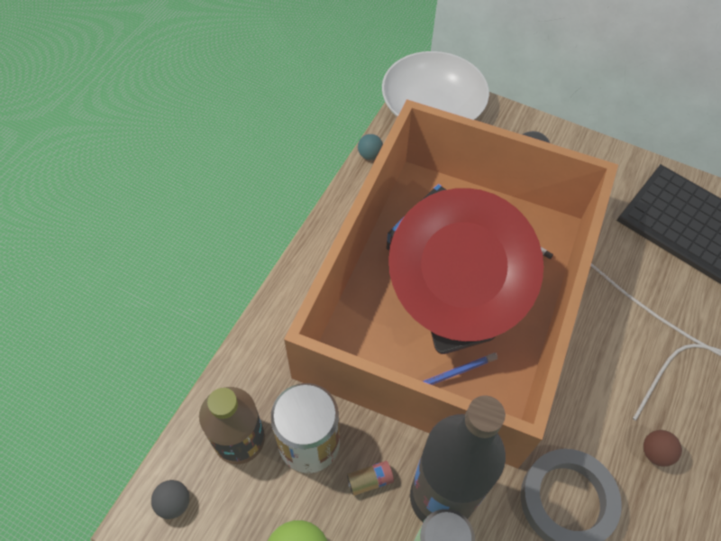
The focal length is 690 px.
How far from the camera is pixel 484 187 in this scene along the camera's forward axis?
3.400 ft

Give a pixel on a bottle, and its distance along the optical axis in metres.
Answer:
[460,460], 0.606 metres

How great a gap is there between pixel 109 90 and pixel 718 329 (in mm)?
1707

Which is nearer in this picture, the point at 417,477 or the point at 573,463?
the point at 417,477

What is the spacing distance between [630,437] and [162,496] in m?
0.561

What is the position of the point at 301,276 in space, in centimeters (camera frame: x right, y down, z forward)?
(-8.2, 0.8, 95.7)

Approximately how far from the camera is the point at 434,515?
670 millimetres

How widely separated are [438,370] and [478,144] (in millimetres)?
322

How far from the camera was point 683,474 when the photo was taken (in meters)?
0.827

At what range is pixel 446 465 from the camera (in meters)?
0.620

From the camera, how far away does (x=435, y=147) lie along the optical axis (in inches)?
39.61

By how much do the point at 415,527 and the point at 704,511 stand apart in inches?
13.41

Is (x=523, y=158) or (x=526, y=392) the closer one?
(x=526, y=392)

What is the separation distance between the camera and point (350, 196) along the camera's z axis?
1028 mm

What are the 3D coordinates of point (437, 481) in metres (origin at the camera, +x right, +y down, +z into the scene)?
(0.071, 0.195, 0.636)

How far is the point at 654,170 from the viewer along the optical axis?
1.062 metres

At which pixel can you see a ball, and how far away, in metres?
(369, 146), 1.031 metres

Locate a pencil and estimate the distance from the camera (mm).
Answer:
(461, 369), 861 mm

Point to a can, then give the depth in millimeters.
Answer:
(306, 427), 736 millimeters

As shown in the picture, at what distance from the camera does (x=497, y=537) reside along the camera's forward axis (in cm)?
78.8

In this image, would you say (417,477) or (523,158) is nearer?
(417,477)
